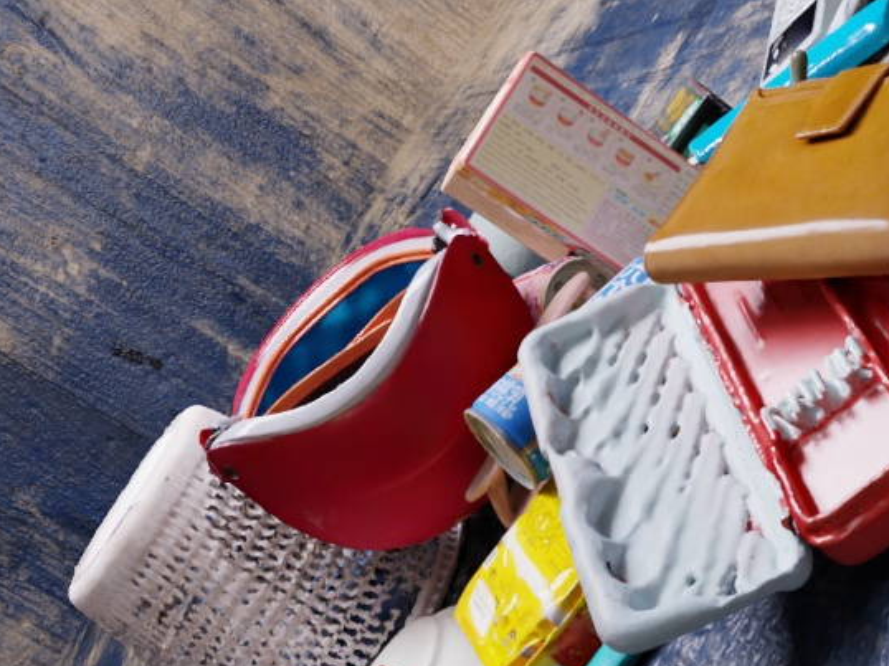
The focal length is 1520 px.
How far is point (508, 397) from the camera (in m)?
0.744
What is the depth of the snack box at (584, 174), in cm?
85.2
